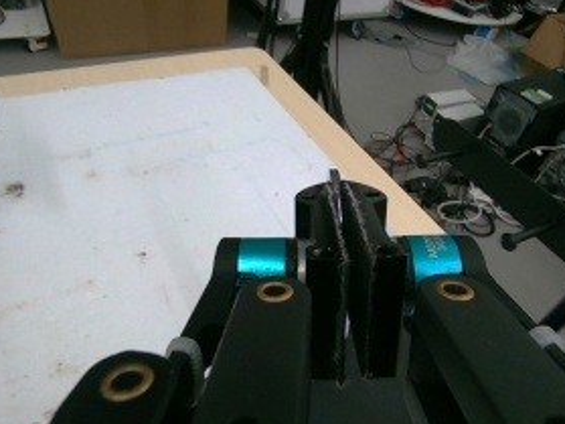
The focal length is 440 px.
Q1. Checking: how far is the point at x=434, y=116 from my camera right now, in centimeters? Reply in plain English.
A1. The camera sees the point at x=434, y=116 at a depth of 168.5 centimeters.

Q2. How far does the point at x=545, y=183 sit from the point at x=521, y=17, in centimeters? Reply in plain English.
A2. As the crow flies, the point at x=521, y=17 to the point at x=545, y=183 is 154.5 centimeters.

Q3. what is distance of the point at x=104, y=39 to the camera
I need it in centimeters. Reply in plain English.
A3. The range from the camera to the point at x=104, y=39 is 184.7 centimeters.

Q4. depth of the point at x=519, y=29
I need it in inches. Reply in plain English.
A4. The point at x=519, y=29 appears at a camera distance of 107.5 inches.

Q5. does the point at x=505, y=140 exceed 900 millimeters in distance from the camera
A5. Yes

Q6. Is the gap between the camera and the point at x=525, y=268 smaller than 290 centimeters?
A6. Yes

